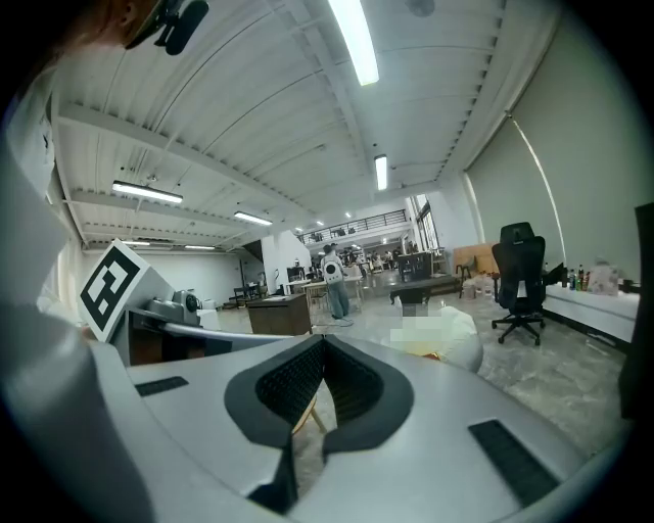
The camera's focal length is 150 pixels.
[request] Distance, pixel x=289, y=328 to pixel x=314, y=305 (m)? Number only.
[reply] 2.61
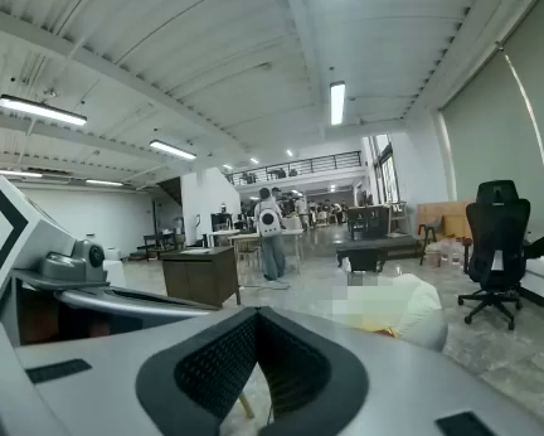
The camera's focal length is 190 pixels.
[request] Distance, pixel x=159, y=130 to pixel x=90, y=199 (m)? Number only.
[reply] 3.25
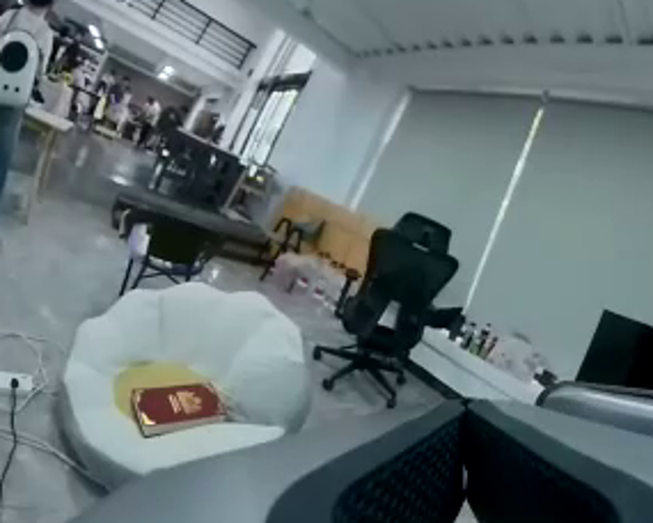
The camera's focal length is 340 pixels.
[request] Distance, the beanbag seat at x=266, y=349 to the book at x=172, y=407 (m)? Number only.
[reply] 0.39
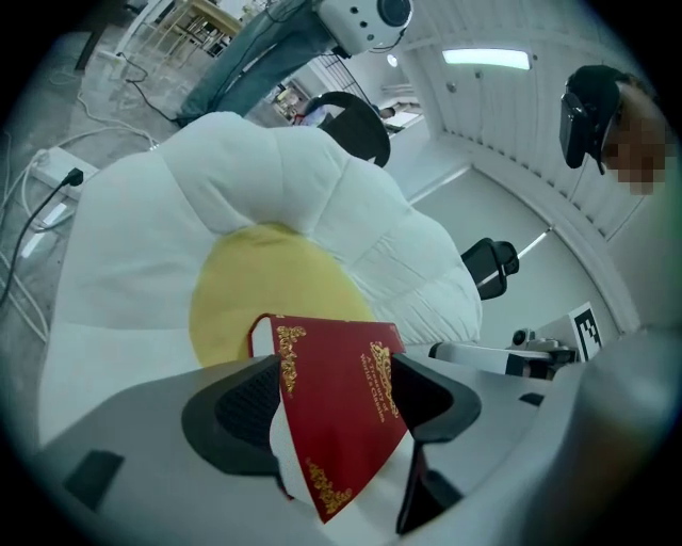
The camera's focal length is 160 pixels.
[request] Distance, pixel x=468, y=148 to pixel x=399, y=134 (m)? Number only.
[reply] 1.99
